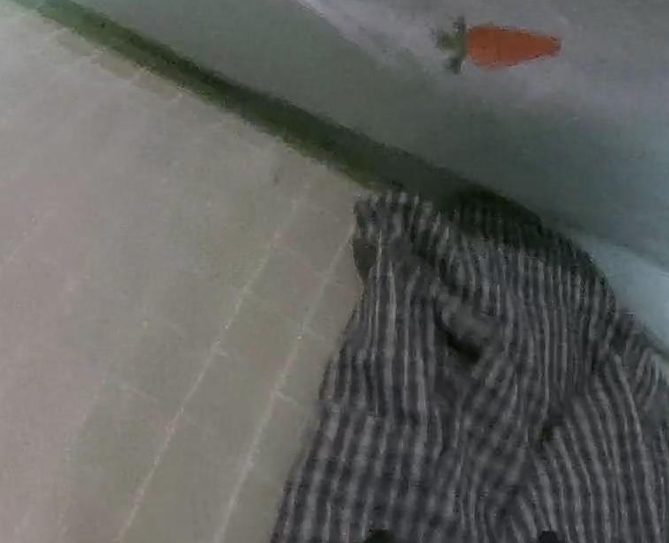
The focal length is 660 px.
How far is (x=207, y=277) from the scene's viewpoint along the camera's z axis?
1.174 ft

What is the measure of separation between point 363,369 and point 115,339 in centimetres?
12.2

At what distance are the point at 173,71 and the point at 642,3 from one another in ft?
1.037

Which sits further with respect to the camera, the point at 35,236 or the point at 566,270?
the point at 566,270

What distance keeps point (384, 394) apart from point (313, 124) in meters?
0.222

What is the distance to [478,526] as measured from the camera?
0.277m

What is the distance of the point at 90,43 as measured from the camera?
0.450 metres

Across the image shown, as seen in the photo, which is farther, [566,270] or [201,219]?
[566,270]

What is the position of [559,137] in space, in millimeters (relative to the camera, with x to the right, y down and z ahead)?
(140, -90, 404)

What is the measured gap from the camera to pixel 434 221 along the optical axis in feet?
1.334

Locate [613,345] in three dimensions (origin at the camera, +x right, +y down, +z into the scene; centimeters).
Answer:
(19.7, 4.9, 43.7)

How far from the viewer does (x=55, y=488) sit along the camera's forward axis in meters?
0.246

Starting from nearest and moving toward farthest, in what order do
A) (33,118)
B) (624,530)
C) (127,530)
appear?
(127,530) < (624,530) < (33,118)

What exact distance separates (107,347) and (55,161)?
133mm

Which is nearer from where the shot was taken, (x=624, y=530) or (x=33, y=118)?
(x=624, y=530)

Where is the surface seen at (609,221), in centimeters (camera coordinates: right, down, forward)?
(19.4, -4.0, 44.7)

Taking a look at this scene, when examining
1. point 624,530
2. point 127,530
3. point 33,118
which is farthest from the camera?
point 33,118

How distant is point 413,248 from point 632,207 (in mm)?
163

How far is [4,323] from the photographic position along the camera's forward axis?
0.938 feet

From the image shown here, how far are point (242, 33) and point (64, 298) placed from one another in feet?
0.695

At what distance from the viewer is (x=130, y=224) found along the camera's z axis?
0.359 m

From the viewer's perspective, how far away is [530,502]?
29.7cm

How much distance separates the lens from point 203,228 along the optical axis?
38.0cm
